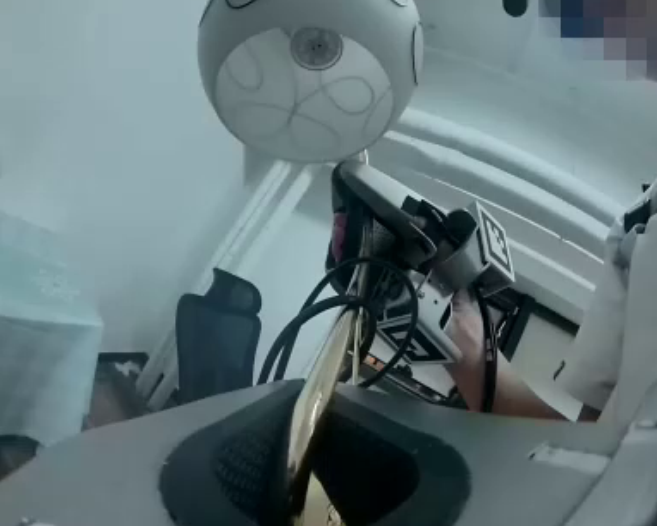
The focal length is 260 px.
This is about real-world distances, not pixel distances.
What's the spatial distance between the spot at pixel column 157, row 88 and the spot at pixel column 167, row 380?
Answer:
153.7 cm.
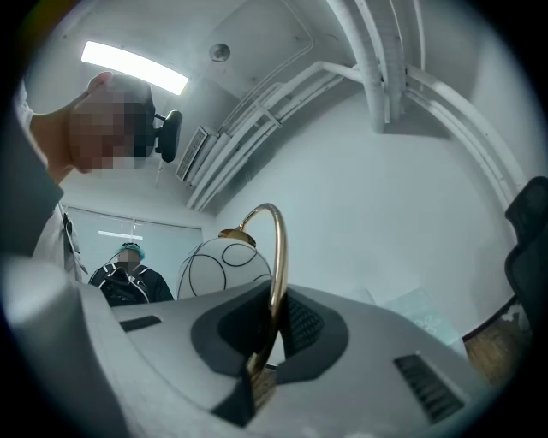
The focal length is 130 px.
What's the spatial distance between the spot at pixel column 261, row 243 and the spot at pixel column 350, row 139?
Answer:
146.0 cm.
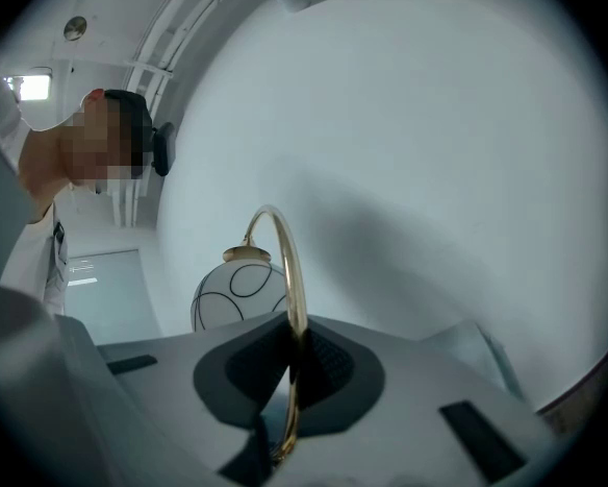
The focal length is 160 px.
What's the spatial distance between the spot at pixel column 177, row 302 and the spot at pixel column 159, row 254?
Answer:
73.9 cm.
